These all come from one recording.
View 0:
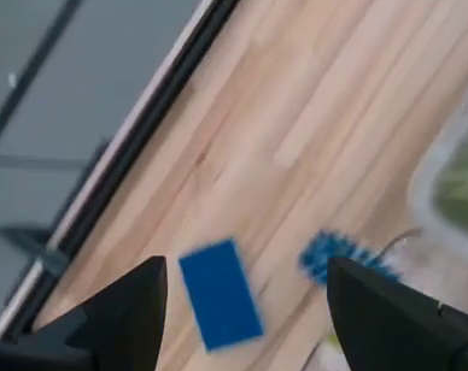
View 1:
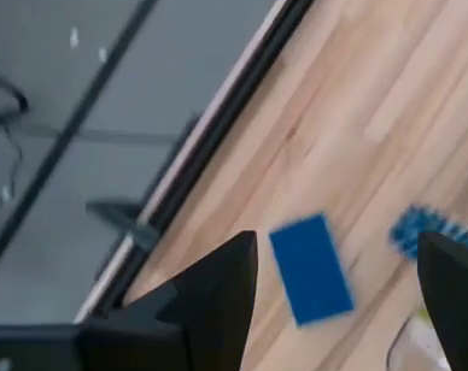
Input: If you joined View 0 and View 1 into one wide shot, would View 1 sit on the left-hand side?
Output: yes
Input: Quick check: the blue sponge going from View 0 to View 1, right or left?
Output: right
